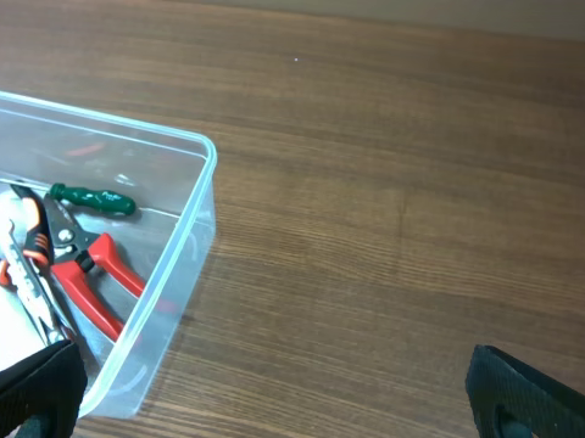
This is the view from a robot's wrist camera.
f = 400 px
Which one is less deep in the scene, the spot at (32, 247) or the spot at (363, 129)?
The spot at (32, 247)
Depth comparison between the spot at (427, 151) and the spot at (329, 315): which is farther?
The spot at (427, 151)
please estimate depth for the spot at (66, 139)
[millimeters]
299mm
